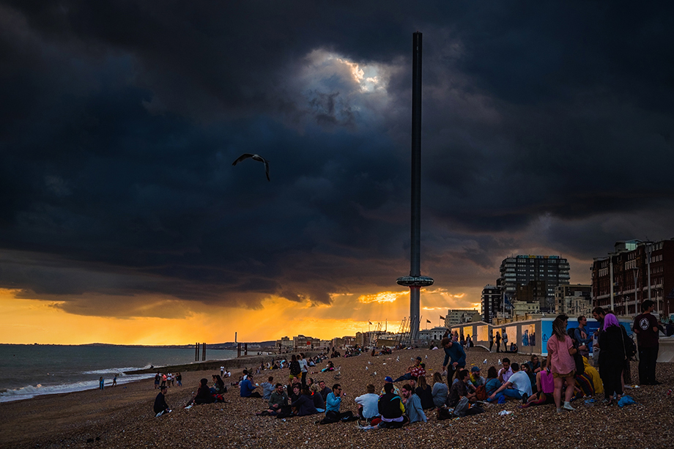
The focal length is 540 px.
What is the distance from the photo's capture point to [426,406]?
14031 millimetres

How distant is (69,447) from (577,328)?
15932 mm

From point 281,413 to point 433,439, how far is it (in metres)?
7.01

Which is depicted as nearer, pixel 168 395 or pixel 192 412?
pixel 192 412

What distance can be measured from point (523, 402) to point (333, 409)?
504 centimetres

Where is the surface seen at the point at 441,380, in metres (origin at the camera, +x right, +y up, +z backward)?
(2.88, -4.31, -14.82)

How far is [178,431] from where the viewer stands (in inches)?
639

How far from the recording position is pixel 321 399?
55.3ft

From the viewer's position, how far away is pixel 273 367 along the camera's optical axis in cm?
5675

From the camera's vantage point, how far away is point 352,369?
33.8 metres

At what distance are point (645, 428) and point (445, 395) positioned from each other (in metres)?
5.71

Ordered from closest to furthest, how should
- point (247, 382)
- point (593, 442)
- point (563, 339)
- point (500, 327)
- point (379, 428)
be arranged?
point (593, 442) → point (563, 339) → point (379, 428) → point (247, 382) → point (500, 327)

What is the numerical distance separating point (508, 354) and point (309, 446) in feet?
87.7

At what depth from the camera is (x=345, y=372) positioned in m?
32.2

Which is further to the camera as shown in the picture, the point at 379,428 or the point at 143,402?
the point at 143,402

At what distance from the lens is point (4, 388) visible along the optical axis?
57.5 meters

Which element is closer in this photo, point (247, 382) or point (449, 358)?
point (449, 358)

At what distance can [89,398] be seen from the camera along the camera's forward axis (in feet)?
141

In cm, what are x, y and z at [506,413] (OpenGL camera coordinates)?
(373, -416, -1180)

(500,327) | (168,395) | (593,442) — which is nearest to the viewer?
(593,442)

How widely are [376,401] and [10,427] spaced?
903 inches

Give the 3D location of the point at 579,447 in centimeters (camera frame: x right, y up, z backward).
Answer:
(398, -365, -880)

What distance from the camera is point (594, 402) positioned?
11406 millimetres
